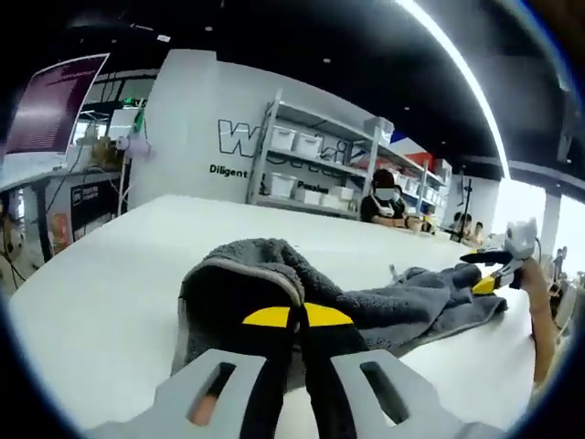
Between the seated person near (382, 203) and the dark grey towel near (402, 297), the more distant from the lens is the seated person.
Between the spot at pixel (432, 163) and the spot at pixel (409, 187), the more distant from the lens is the spot at pixel (432, 163).
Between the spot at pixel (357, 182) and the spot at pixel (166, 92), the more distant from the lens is the spot at pixel (357, 182).
